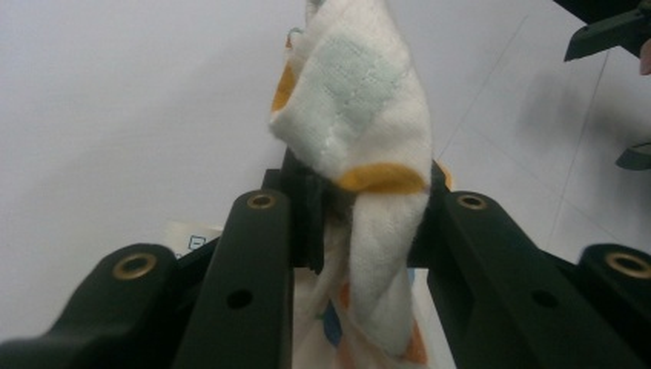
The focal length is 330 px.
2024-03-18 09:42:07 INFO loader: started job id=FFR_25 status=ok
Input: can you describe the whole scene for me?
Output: a black gripper with brass-coloured rings on it is holding a crumpled white cloth with coloured patches. behind it is a plain white surface with a few thin lines on the right. some other dark parts poke in at the top right.
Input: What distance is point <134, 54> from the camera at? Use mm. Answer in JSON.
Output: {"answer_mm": 191}
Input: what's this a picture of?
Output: a black gripper pinching a bunched-up, light patterned cloth above a white surface.
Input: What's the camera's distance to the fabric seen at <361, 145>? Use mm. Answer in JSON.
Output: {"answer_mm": 80}
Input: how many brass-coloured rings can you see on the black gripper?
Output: four
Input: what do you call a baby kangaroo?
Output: a joey
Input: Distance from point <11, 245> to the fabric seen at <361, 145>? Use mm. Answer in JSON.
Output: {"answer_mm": 154}
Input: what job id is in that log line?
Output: FFR_25
